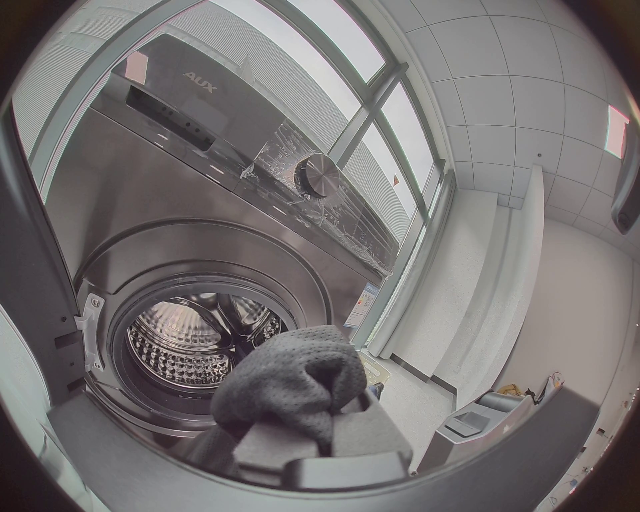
What depth does the camera see the point at [423, 206] at?
=> 6.7 ft.
Let me know the depth of the point at [167, 289].
=> 0.5 ft.
Out of the point at [427, 119] and the point at [211, 185], which one is the farther away?
=> The point at [427, 119].
Pick the farther one: the point at [309, 237] or the point at [400, 263].
=> The point at [400, 263].
How far from the camera would you say the point at [440, 228] is?
=> 6.8 ft.
Based on this photo, what's the distance between the point at [167, 289] and the point at [400, 263]?
=> 7.2 ft.
Can you measure the point at [440, 228] to the point at [309, 237]?
=> 8.2 ft.
